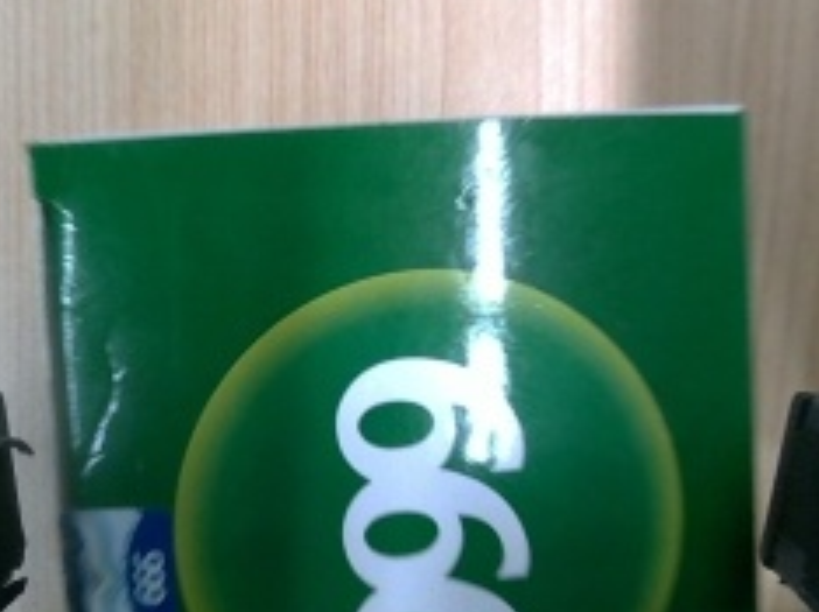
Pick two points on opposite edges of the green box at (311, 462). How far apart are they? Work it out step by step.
Physical size ≈ 7.3 cm
Edge pixels: (65, 469), (751, 451)
Apparent size = √((751 - 65)² + (469 - 451)²) = 686 px
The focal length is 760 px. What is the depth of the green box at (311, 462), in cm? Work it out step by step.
Distance = focal length · physical size / apparent size = 760 · 7.3 / 686 = 8.1 cm
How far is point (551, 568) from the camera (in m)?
0.081
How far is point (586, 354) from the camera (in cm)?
8.0
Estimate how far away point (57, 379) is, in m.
0.078
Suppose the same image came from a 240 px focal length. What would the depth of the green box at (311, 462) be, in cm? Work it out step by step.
Distance = focal length · physical size / apparent size = 240 · 7.3 / 686 = 2.6 cm
